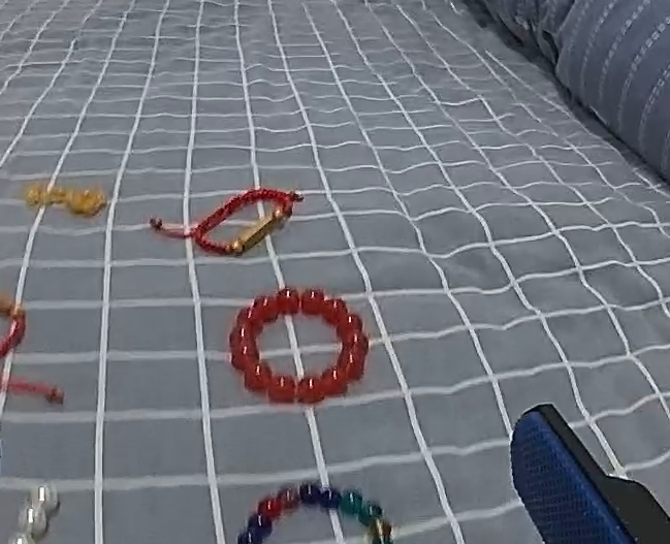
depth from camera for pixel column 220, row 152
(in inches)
18.7

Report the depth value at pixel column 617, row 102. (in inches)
21.5

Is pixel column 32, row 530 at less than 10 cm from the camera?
Nope

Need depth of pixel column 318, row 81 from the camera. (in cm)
62.6

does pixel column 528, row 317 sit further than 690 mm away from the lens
Nope

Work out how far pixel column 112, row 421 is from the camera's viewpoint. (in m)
0.269

